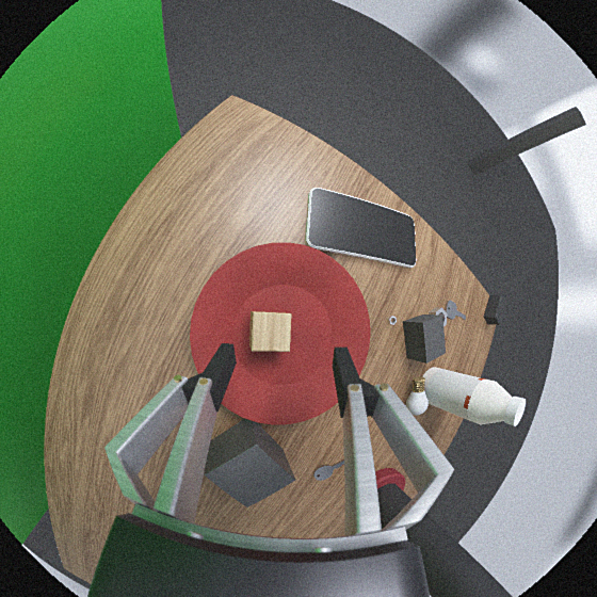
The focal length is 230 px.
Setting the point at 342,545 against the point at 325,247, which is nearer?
the point at 342,545

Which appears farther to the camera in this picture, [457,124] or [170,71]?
[457,124]

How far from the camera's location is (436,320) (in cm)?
23.4

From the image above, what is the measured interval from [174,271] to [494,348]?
7.169 ft

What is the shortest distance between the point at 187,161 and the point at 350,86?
68.51 inches

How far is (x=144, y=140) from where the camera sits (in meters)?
0.269

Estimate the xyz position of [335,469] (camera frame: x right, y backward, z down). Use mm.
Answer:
(46, -231, 215)

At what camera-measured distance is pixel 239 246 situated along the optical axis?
0.213 meters

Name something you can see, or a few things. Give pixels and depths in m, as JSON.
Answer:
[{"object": "phone", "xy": [359, 228], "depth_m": 0.241}, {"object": "key", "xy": [326, 470], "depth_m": 0.224}, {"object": "bottle", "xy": [471, 398], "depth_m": 0.185}, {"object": "block", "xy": [424, 337], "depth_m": 0.228}, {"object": "cube", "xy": [270, 332], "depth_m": 0.183}, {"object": "bulb", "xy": [417, 397], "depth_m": 0.241}]

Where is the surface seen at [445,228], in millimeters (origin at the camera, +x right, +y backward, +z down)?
(966, -1260, -460)

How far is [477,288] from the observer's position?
314mm

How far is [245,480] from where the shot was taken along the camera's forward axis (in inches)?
5.87

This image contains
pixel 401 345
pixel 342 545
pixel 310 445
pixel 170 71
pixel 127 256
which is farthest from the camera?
pixel 170 71

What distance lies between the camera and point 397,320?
0.259 metres

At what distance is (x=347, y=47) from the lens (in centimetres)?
119.4

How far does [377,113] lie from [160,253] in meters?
1.733

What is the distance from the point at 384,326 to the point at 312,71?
1.822 metres

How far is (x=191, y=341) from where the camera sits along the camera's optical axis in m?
0.181
